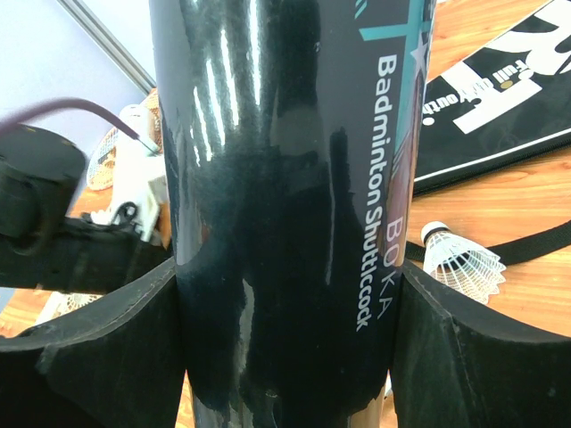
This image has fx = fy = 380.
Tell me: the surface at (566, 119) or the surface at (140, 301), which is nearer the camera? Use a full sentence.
Comparing the surface at (566, 119) and the surface at (140, 301), the smaller distance from the camera belongs to the surface at (140, 301).
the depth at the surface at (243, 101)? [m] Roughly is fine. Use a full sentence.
From the lens, the surface at (243, 101) is about 0.07 metres away.
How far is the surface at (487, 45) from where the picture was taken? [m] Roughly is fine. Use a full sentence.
In camera coordinates, the surface at (487, 45) has a depth of 0.44 metres.
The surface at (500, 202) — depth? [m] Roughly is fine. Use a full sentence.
The surface at (500, 202) appears at a camera distance of 0.35 metres.
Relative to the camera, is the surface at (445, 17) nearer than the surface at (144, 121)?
Yes.
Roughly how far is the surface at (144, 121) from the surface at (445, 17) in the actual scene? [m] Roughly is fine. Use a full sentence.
The actual distance between the surface at (144, 121) and the surface at (445, 17) is close to 0.53 metres.
